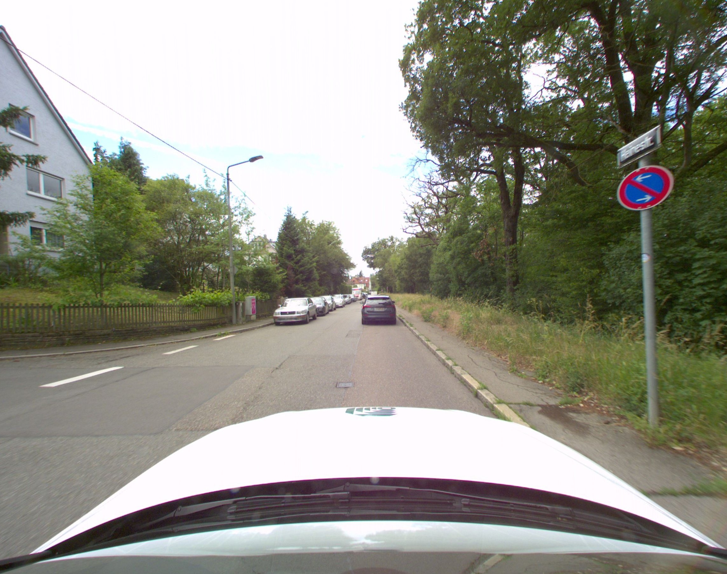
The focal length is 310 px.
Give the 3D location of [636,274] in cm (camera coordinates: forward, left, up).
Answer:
(748, -670, 29)

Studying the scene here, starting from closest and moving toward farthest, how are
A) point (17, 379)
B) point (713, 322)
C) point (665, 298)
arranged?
point (17, 379) → point (713, 322) → point (665, 298)

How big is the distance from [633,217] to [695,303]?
16.4 feet

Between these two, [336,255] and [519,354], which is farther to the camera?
[336,255]

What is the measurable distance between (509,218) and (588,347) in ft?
50.8

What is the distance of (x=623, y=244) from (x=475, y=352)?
486cm

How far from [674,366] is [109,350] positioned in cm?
1196

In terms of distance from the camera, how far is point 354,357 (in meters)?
7.40

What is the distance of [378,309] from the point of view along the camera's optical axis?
14374mm

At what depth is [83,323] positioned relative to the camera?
952 centimetres

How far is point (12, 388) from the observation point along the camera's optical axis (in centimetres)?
517

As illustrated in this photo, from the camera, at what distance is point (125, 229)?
1062 centimetres

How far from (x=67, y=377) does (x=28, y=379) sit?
1.69 ft

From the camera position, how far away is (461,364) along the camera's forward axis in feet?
20.0

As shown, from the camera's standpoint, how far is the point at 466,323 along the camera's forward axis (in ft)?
29.6

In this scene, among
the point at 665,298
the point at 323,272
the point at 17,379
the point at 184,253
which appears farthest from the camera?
the point at 323,272

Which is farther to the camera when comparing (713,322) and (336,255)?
(336,255)

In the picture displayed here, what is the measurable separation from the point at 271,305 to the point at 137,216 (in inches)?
457

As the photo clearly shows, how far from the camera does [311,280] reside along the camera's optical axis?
3252 centimetres

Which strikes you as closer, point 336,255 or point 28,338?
point 28,338

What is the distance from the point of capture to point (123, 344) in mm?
9529

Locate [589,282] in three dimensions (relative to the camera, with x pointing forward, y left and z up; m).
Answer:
(10.22, -7.56, 0.16)

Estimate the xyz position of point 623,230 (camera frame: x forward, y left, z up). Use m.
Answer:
(9.72, -8.26, 1.76)
